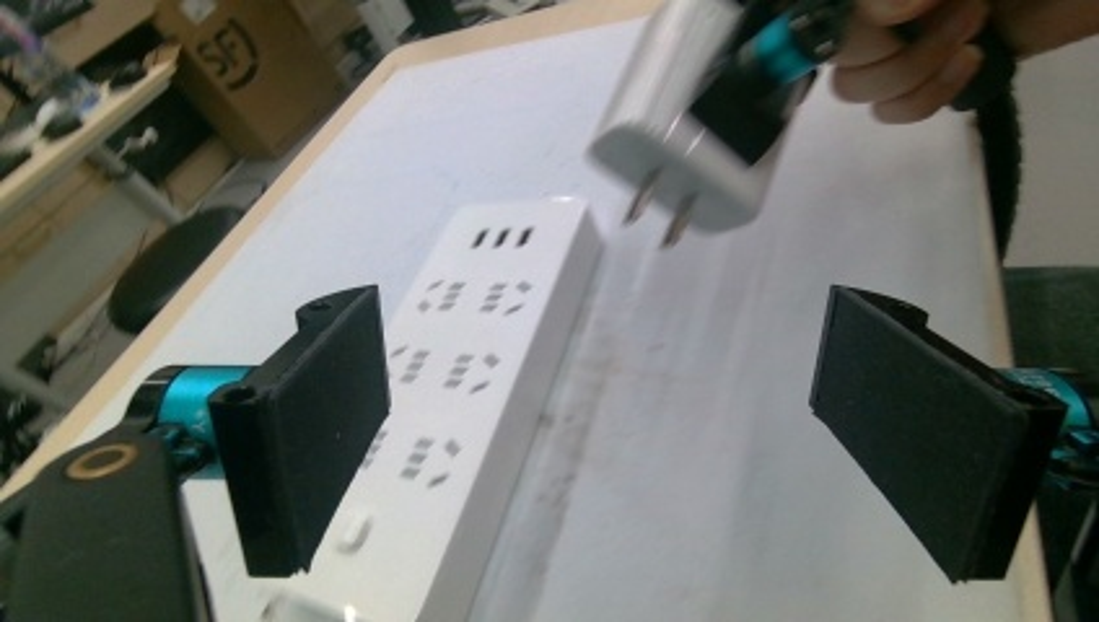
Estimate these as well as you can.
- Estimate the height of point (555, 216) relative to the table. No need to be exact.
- 3 cm.
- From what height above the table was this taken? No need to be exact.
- 21 cm.
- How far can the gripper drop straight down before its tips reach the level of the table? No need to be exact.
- 12 cm.
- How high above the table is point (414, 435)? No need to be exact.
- 3 cm.
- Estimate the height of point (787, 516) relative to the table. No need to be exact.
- 0 cm.
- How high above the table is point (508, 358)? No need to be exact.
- 3 cm.
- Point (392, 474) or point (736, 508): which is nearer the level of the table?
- Point (736, 508).
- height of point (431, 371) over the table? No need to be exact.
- 3 cm.
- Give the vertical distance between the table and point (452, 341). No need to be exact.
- 3 cm.
